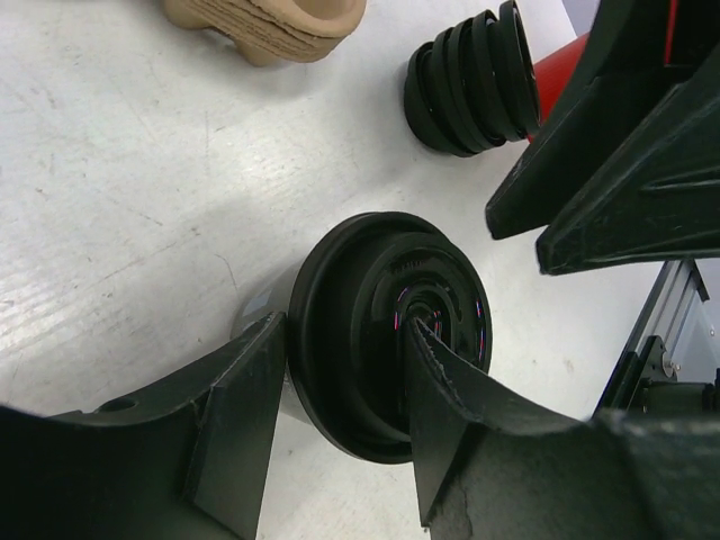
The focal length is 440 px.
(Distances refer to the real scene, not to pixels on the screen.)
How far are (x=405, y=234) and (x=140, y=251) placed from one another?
12.7 cm

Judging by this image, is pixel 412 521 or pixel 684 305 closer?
pixel 412 521

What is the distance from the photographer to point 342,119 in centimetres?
29.0

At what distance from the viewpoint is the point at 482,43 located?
0.903ft

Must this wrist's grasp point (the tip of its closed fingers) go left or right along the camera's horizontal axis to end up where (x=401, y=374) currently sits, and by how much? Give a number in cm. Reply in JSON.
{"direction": "right", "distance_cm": 1.9}

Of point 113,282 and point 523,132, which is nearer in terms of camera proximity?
point 113,282

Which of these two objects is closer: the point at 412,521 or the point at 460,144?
the point at 412,521

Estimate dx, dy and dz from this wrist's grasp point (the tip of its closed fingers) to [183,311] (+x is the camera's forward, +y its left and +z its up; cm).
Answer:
(5.9, 7.7, 0.0)

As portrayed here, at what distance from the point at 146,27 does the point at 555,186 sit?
211mm

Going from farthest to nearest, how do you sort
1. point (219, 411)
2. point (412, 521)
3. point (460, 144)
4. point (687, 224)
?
point (460, 144), point (412, 521), point (687, 224), point (219, 411)

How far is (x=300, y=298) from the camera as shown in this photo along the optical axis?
140mm

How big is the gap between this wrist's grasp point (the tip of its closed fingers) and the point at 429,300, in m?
0.032

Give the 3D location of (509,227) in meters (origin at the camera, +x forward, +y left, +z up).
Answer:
(0.174, -0.060, 0.019)

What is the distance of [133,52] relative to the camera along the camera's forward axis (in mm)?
215

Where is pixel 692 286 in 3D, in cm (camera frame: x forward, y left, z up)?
(65.0, -49.8, -1.7)

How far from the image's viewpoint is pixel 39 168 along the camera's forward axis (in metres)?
0.183

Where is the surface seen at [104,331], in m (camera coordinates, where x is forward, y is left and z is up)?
(0.187, 0.108, -0.024)

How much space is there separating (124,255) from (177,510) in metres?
0.157

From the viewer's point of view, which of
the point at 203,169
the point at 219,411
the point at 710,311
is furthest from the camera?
the point at 710,311

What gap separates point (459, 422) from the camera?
0.067m

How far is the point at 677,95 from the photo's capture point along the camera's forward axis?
4.88 inches

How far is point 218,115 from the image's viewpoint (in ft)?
0.777

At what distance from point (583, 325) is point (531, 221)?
308 mm

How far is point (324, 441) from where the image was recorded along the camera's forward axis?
24.1 cm

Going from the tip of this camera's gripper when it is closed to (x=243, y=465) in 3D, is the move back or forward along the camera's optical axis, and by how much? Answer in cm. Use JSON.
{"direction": "back", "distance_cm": 5.0}

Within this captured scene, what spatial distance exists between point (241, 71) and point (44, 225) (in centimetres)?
13.4

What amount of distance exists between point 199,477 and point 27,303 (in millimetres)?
147
